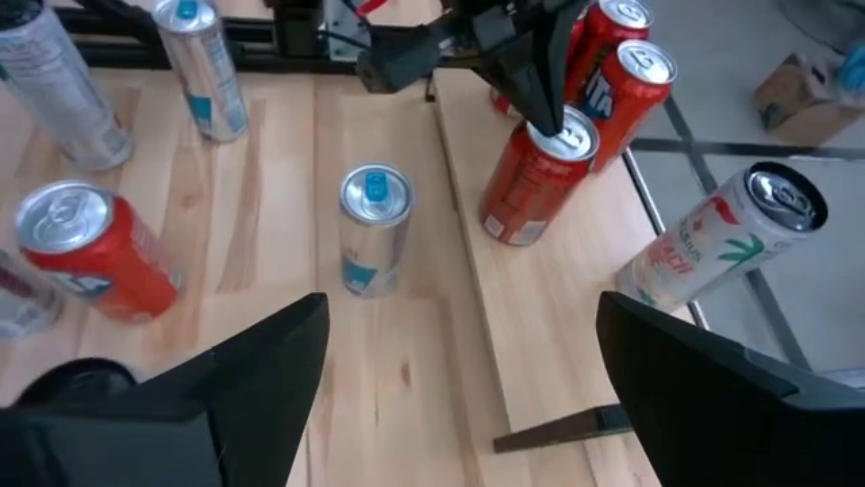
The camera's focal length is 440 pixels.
Which way the red Coke Zero can at (629, 87) moves to reach the pale can at (376, 194), left or right in the image: left.
Carrying the glossy red can at (545, 163) to the pale can at (376, 194) means a horizontal move to the left in the frame.
Along the image's vertical axis, the glossy red can at (545, 163) is displaced from the red Coke Zero can at (629, 87) in this direction: down.
Sliding the red Coke Zero can at (629, 87) over to the pale can at (376, 194) would move it in the image in this vertical direction: down.
